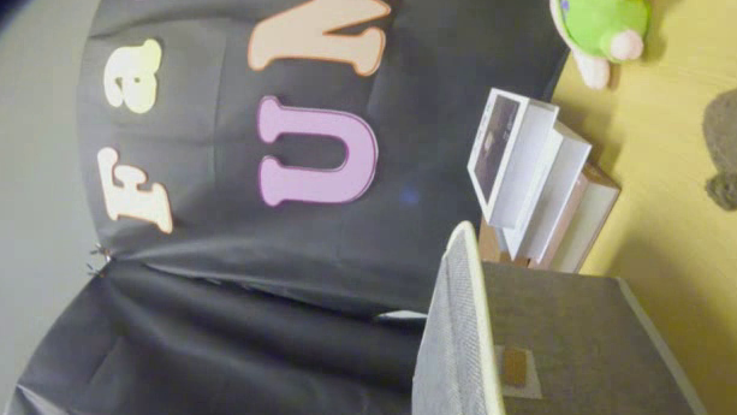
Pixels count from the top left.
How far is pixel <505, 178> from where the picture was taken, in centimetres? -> 44.4 centimetres from the camera.
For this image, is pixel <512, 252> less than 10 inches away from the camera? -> No.
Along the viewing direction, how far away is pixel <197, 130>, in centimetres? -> I'd say 99.4 centimetres.
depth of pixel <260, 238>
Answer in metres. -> About 1.141 metres from the camera.
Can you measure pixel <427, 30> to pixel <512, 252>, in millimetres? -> I'd say 597 millimetres.
